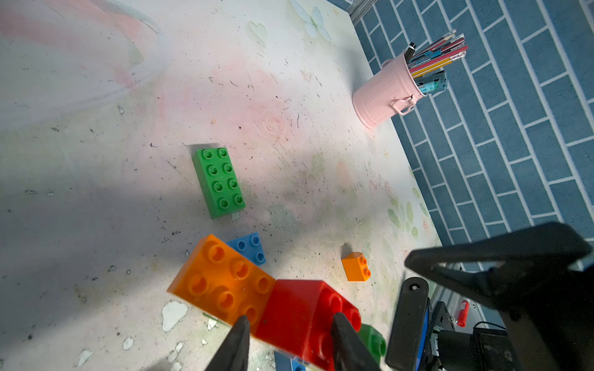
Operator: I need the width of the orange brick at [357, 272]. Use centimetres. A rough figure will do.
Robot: around 3 centimetres
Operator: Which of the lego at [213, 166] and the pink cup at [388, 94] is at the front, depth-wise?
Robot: the lego
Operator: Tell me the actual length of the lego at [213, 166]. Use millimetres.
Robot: around 64 millimetres
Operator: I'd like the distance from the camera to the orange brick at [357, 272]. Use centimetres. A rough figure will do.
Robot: around 30 centimetres
